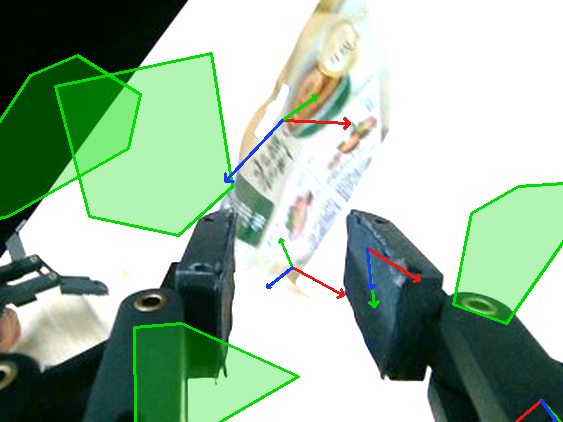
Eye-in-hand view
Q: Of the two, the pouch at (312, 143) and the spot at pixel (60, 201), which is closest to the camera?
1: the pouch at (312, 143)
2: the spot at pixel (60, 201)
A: 1
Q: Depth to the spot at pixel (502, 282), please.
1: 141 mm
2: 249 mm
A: 2
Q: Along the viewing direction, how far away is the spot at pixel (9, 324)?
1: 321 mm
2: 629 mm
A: 1
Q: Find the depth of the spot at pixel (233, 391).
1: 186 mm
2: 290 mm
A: 2
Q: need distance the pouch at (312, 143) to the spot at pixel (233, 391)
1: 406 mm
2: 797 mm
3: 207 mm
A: 3
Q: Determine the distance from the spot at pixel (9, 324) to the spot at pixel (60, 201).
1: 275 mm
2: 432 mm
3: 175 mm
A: 3
